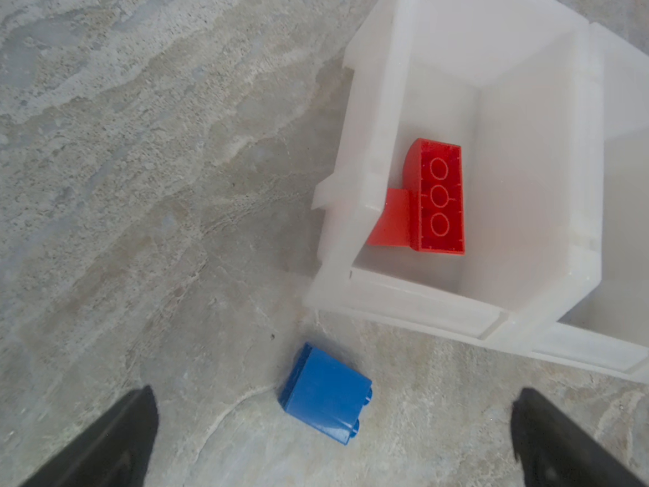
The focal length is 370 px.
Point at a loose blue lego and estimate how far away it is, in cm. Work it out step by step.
Location: (322, 390)
Edges: (290, 373), (360, 412)
Size in the image = sqrt((360 - 290)^2 + (412 - 373)^2) = 80 px
Real size ≈ 4.0 cm
Distance = focal length * real size / size in the image = 370 * 4.0 / 80 = 18.5 cm
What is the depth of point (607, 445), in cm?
26.1
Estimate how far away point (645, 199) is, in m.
0.265
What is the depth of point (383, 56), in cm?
16.7
